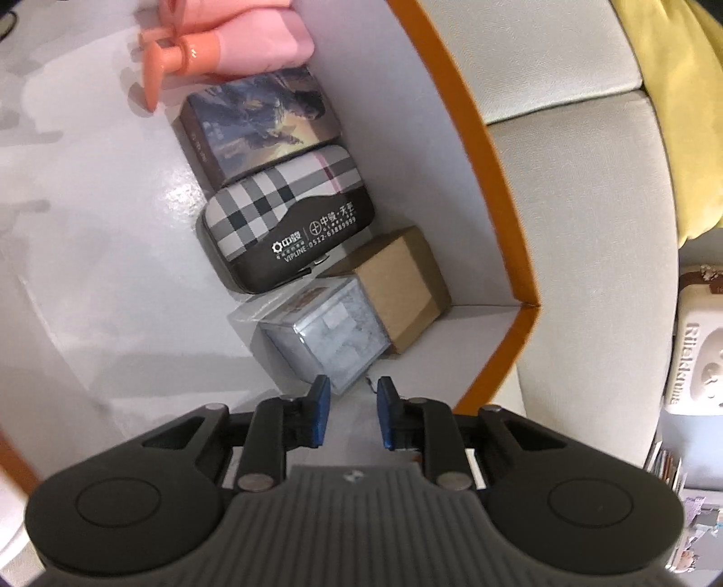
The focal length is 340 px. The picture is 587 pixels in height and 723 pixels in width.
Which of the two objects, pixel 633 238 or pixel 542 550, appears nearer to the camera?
pixel 542 550

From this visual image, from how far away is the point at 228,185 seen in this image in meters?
0.170

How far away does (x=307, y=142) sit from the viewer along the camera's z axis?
0.612 feet

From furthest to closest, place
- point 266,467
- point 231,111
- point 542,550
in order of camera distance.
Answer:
1. point 231,111
2. point 266,467
3. point 542,550

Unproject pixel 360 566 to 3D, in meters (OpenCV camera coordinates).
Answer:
(-0.001, 0.037, 0.037)

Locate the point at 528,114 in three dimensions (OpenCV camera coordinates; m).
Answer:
(0.166, -0.198, 0.278)

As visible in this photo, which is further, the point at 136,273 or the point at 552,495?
the point at 136,273

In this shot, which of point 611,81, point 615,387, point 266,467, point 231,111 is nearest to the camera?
point 266,467

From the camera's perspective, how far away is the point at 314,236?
199mm

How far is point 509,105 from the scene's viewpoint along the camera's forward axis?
0.280 m

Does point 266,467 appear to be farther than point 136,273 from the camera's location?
No

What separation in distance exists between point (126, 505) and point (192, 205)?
0.176m

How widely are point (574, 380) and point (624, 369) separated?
7.8 cm

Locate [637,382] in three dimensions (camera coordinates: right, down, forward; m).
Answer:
(0.389, 0.110, 0.361)

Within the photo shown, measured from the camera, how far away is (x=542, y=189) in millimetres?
308

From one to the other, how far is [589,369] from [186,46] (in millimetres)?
520

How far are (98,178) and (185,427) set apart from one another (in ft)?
0.532

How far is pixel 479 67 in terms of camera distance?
27.0 cm

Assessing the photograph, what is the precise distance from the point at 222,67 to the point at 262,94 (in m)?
0.031

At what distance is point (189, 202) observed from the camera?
17.4cm

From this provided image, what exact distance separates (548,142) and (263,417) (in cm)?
35.4

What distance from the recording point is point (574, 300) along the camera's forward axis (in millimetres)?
347

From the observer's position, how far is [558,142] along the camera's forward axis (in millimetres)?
278
